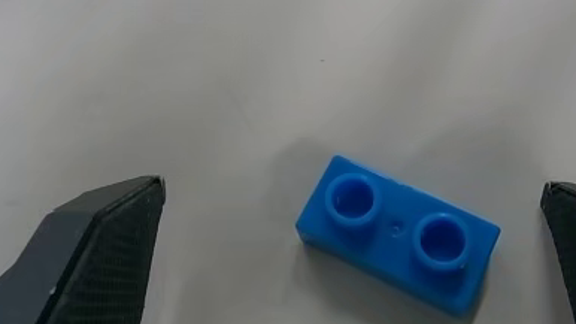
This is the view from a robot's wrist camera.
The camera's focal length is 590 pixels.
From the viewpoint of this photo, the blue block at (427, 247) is 4 inches away.
